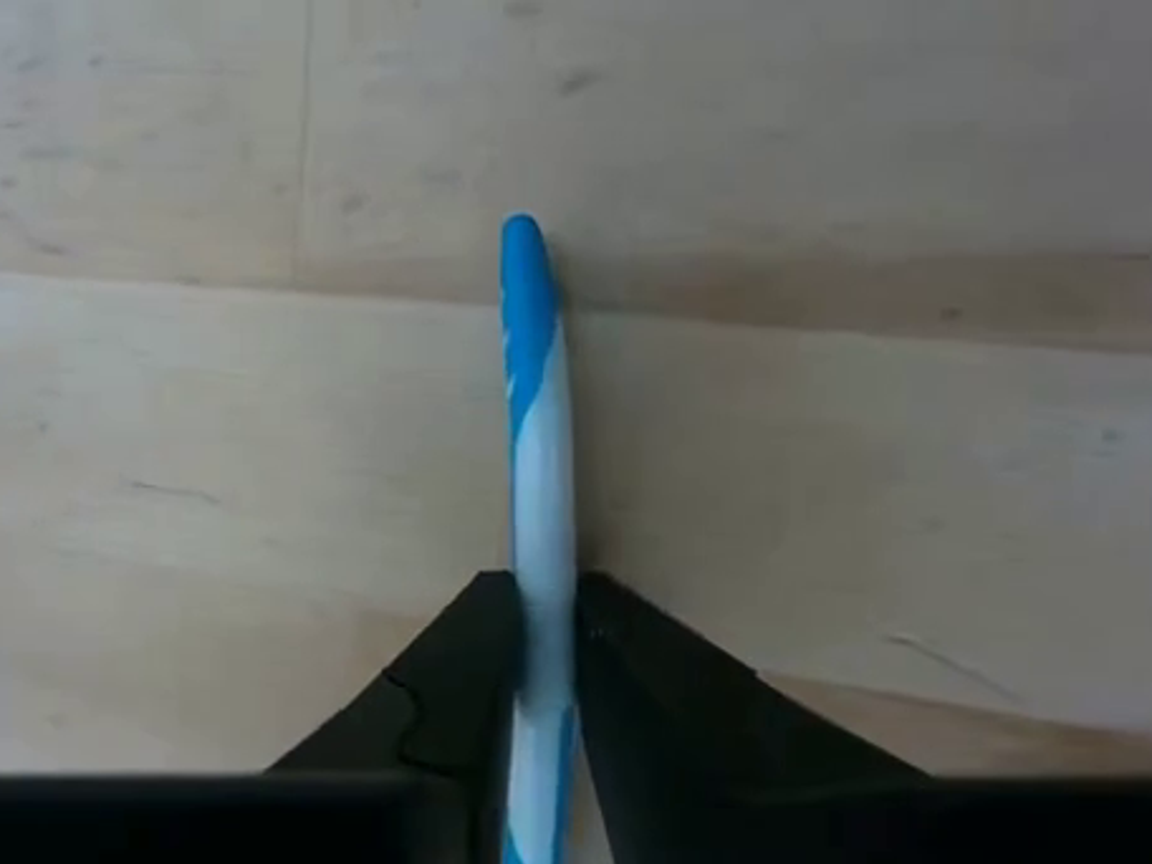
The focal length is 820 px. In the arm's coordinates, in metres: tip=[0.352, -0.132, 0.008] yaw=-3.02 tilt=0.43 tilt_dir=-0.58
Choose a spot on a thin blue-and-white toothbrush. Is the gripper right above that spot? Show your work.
Thin blue-and-white toothbrush: at (534, 481)
Going straight down, the gripper lands at: (545, 605)
Offset right in the picture ~ 0.001 m
Offset up in the picture ~ 0.017 m
Picture right, in the arm's axes = (cos(yaw), sin(yaw)) = (cos(-3.02), sin(-3.02)) = (-0.993, -0.121)
Picture up, in the arm's axes = (-sin(yaw), cos(yaw)) = (0.121, -0.993)
Move = offset right * picture right + offset up * picture up = 0.001 * (-0.993, -0.121) + 0.017 * (0.121, -0.993) = (0.001, -0.017) m
Goal = tip + move = (0.352, -0.132) + (0.001, -0.017) = (0.353, -0.149) m
Length of the move = sqrt(0.001**2 + (-0.017)**2) = 0.017 m
Lined up (within 0.02 m)? 0.017 < 0.02, so yes
